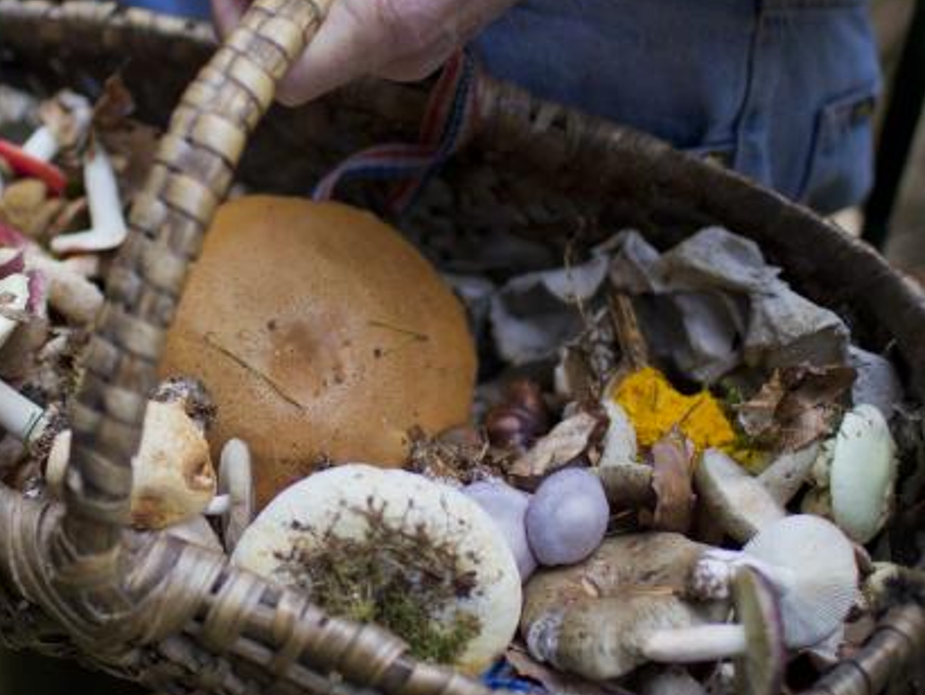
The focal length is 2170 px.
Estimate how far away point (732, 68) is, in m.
0.85
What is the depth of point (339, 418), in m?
0.76
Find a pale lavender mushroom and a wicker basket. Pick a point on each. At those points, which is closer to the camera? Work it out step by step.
Pale lavender mushroom: at (567, 517), depth ≈ 71.6 cm
Wicker basket: at (274, 626), depth ≈ 64.3 cm
Compare the depths: 64.3 < 71.6
Closer: wicker basket
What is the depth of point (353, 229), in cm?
80.8
